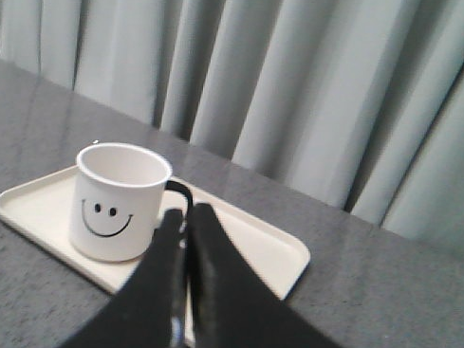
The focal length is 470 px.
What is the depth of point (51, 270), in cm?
42.8
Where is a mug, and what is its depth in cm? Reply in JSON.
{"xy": [132, 204], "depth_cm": 42.8}
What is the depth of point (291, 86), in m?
0.712
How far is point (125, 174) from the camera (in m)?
0.510
